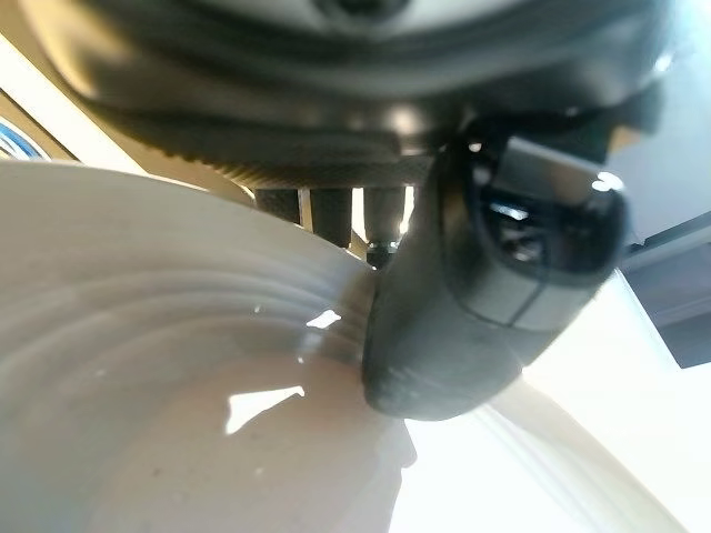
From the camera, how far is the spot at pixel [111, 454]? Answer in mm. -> Maybe 78 millimetres.
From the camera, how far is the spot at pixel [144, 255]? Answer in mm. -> Maybe 90 millimetres.
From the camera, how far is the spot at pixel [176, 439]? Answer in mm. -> Maybe 86 millimetres.
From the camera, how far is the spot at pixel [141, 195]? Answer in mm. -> Maybe 86 millimetres.
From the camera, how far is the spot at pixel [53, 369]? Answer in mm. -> Maybe 78 millimetres.
